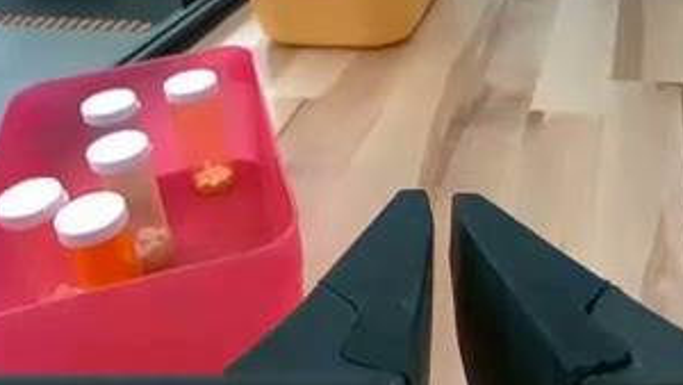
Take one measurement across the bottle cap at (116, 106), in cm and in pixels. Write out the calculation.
True size: about 2.7 cm
Endpoints: (82, 115), (137, 101)
Size in pixels = sqrt((137 - 82)^2 + (115 - 101)^2) = 57 px
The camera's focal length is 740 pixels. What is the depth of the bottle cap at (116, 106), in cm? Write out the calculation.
Distance from the camera = focal length * true size / size in pixels = 740 * 2.7 / 57 = 35.1 cm
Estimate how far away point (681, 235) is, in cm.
35.0
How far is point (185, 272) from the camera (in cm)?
24.6
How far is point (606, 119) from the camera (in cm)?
44.1
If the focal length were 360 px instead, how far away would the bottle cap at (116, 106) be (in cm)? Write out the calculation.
Distance from the camera = focal length * true size / size in pixels = 360 * 2.7 / 57 = 17.1 cm
